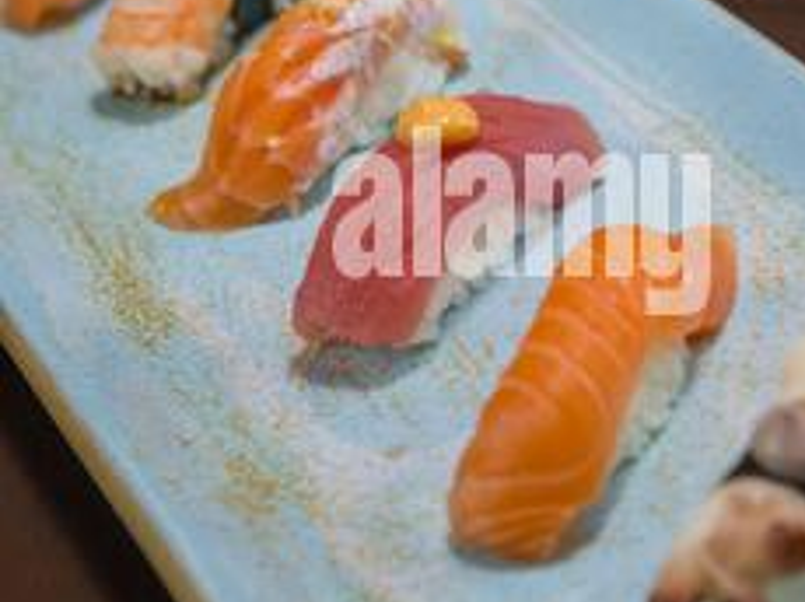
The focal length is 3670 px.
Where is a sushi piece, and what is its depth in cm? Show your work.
Pixel: (589, 383)
Opposite edges: (477, 547), (694, 229)
Size in pixels = √((694 − 477)² + (547 − 229)²) = 385 px
Real size ≈ 6.2 cm
Distance = focal length × real size ÷ size in pixels = 3670 × 6.2 ÷ 385 = 59.1 cm
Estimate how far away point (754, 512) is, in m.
0.523
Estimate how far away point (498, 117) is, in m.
0.677
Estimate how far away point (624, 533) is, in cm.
57.8
